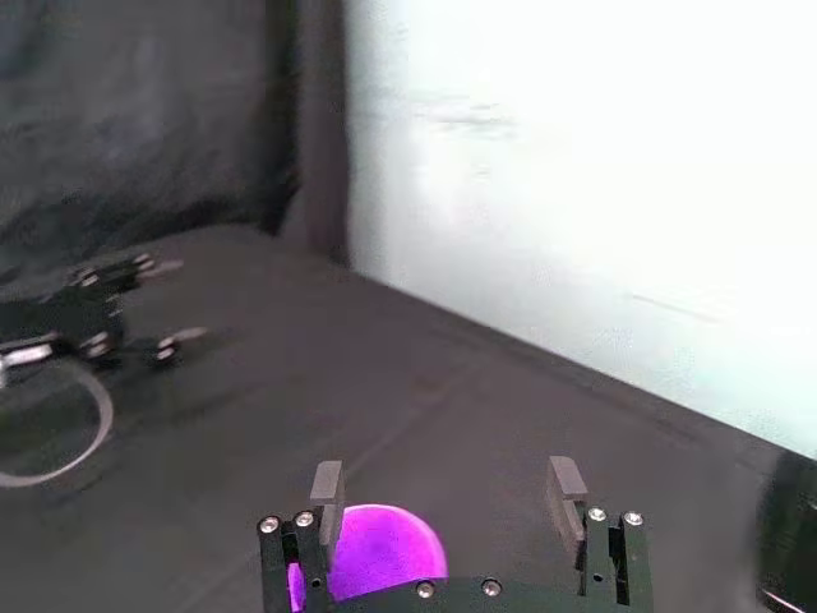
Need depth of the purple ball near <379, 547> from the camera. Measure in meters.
0.233

